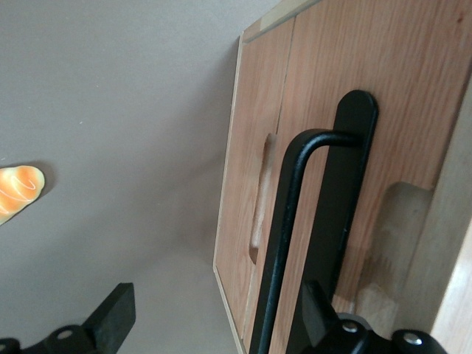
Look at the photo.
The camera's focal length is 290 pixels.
How deep is the top drawer seen at [324, 111] relative to the fingertips, in the gripper's pointing direction?
Answer:
Around 0.9 in.
To aim the TCP right at the top drawer seen at [324, 111], is that up or down in the image?
Answer:
Up.
sideways move needed to align with the thin black loop handle seen at [284, 243]?
Answer:
Right by 1.4 in.
How far away from the viewer does the thin black loop handle seen at [284, 243] sit?
Answer:
Around 5.6 in.
Is the top drawer seen at [324, 111] left or right of the robot hand?
Answer:
Right.
Say whether I should move up or down, in my camera's view, to point at the thin black loop handle seen at [284, 243].
Answer:
Up.
